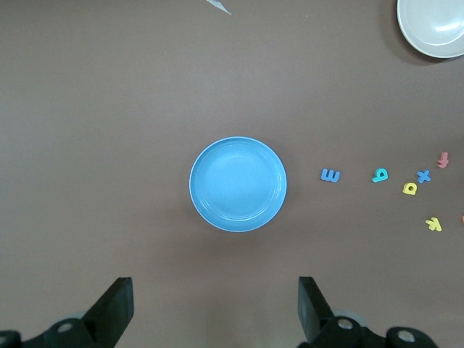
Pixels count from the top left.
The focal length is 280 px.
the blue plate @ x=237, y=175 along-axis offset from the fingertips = 42.4 centimetres
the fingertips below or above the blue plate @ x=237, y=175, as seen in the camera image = below
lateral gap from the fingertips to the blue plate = 1.6 centimetres to the right
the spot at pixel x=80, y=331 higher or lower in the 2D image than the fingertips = lower
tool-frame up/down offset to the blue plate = 2.8 centimetres up
